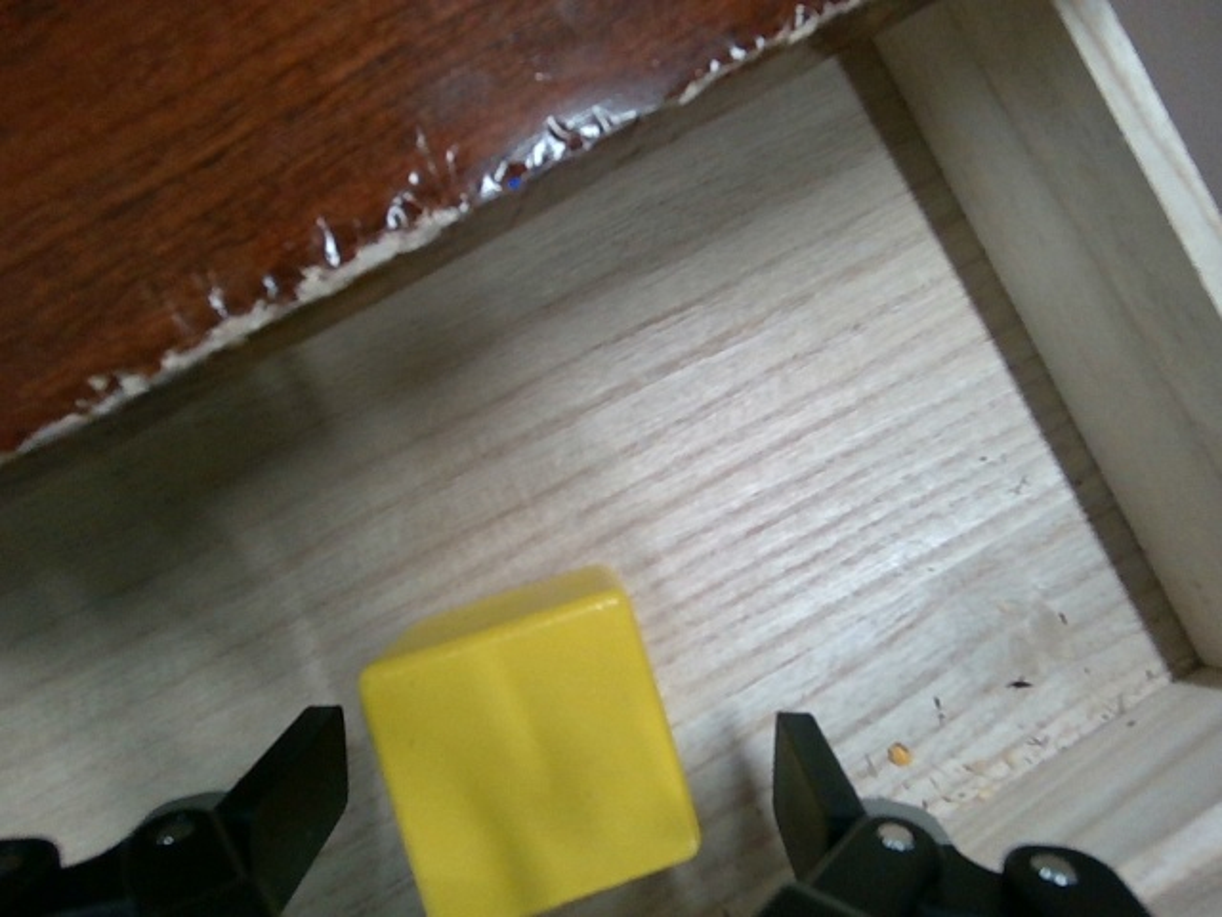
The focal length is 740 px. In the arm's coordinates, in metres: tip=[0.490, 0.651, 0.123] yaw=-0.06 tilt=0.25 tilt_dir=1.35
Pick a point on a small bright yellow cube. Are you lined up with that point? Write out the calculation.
Small bright yellow cube: pixel (516, 715)
Spot straight below the gripper: (567, 730)
Error right in the picture ~ -0.008 m
Error up in the picture ~ 0.012 m
Picture right, in the arm's axes = (cos(yaw), sin(yaw)) = (cos(-0.06), sin(-0.06)) = (0.998, -0.060)
Picture up, in the arm's axes = (-sin(yaw), cos(yaw)) = (0.060, 0.998)
Move = error right * picture right + error up * picture up = -0.008 * (0.998, -0.060) + 0.012 * (0.060, 0.998) = (-0.007, 0.012) m
Target = tip + move = (0.490, 0.651) + (-0.007, 0.012) = (0.483, 0.663) m
Distance to move = sqrt((-0.007)**2 + 0.012**2) = 0.014 m
Lined up (within 0.02 m)? 0.014 < 0.02, so yes
